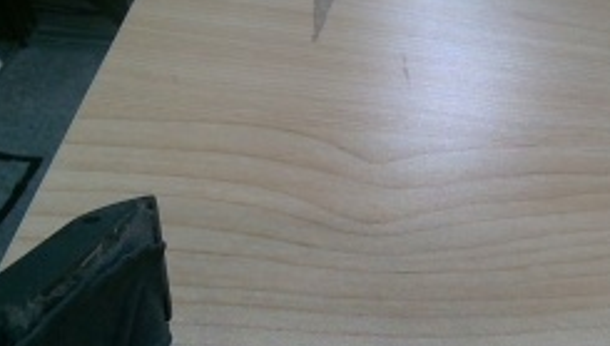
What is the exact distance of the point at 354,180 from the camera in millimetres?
158

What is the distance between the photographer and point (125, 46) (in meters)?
0.196

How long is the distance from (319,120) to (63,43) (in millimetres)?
1089

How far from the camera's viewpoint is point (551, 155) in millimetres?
172

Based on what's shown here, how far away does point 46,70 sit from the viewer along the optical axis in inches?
42.02

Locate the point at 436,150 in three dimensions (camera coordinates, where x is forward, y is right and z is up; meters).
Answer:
(0.169, 0.042, 0.007)

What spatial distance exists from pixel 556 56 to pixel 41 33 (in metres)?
1.137

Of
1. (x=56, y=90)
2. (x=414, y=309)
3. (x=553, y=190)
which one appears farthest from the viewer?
(x=56, y=90)

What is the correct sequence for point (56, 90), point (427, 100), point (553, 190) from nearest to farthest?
point (553, 190)
point (427, 100)
point (56, 90)

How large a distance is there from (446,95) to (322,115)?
4.7 cm

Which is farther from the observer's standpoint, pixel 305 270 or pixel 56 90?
pixel 56 90

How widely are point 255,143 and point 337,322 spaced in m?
0.064

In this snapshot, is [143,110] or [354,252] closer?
[354,252]

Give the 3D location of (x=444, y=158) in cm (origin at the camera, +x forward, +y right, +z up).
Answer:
(16.7, 4.4, 0.5)

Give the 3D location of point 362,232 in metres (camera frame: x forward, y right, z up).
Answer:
(0.144, 0.016, -0.016)

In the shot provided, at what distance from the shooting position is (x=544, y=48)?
0.220 m

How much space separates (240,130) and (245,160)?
1.3cm

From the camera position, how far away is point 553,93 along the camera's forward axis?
0.648 feet

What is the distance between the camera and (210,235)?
14.1 centimetres

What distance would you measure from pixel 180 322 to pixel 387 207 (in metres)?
0.062

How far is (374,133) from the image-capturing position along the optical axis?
0.173 meters

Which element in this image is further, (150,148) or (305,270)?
(150,148)

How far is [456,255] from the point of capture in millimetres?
140
